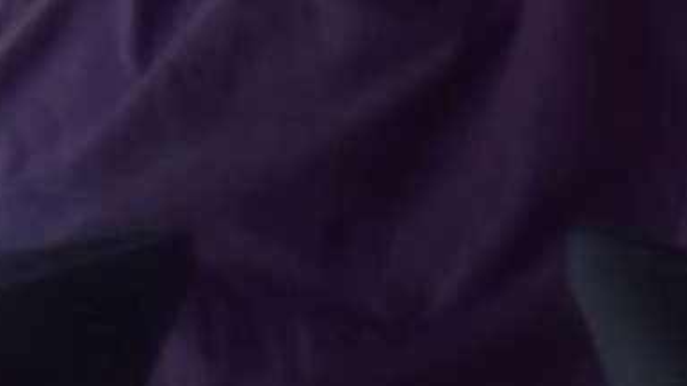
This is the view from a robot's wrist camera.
**Question:** How much farther into the scene does the spot at pixel (166, 11) lie than the spot at pixel (356, 239) in millimetres?
**Answer:** 60 millimetres behind.

**Question:** How much farther into the scene does the spot at pixel (426, 385) lie than the spot at pixel (95, 377) in millimetres?
**Answer:** 126 millimetres behind.

**Question:** depth of the spot at pixel (511, 180)
(Unit: millimetres)
**Answer:** That's 207 millimetres.

**Question:** From where this photo was taken, how far away is the spot at pixel (550, 63) in millimetres?
**Answer:** Roughly 207 millimetres.

**Question:** Length of the straight line joining the spot at pixel (95, 377) and the spot at pixel (166, 11) in millimetres?
**Answer:** 241 millimetres or so.

**Question:** Estimate, in the real 3D scene, the distance from the spot at pixel (550, 63) to the spot at pixel (511, 180). (Unit: millimetres)
**Answer:** About 45 millimetres.

**Question:** What's the camera's distance to the spot at pixel (385, 305) in millimetres?
**Answer:** It's about 216 millimetres away.

**Question:** Measure how far the spot at pixel (356, 239) and the spot at pixel (426, 385) are from each other. (Unit: millimetres)
**Answer:** The distance is about 59 millimetres.

